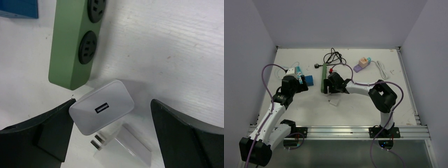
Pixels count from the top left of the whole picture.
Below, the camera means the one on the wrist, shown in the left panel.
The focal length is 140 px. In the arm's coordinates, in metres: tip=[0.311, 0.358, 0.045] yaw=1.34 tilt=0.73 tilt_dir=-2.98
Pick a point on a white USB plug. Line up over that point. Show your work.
White USB plug: at (101, 110)
Where the gripper would land: (113, 102)
Error right in the picture ≈ 0.000 m
Error up in the picture ≈ 0.003 m
Picture right, in the arm's axes = (cos(yaw), sin(yaw)) = (cos(1.34), sin(1.34)) = (0.229, 0.973)
Picture up, in the arm's axes = (-sin(yaw), cos(yaw)) = (-0.973, 0.229)
Move = error right × picture right + error up × picture up = 0.000 × (0.229, 0.973) + 0.003 × (-0.973, 0.229) = (-0.003, 0.001) m
New position = tip + move = (0.311, 0.358) + (-0.003, 0.001) = (0.308, 0.359) m
Distance to move = √((-0.003)² + 0.001²) = 0.003 m
Lined up before the move (within 0.02 m)? 0.003 < 0.02, so yes
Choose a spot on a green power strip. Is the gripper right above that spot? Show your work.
Green power strip: at (72, 52)
Where the gripper would land: (113, 102)
Error right in the picture ≈ -0.035 m
Error up in the picture ≈ 0.052 m
Picture right, in the arm's axes = (cos(yaw), sin(yaw)) = (cos(1.34), sin(1.34)) = (0.229, 0.973)
Picture up, in the arm's axes = (-sin(yaw), cos(yaw)) = (-0.973, 0.229)
Move = error right × picture right + error up × picture up = -0.035 × (0.229, 0.973) + 0.052 × (-0.973, 0.229) = (-0.059, -0.022) m
New position = tip + move = (0.311, 0.358) + (-0.059, -0.022) = (0.252, 0.336) m
Distance to move = √((-0.059)² + (-0.022)²) = 0.063 m
Lined up (within 0.02 m)? 0.063 ≥ 0.02, so no
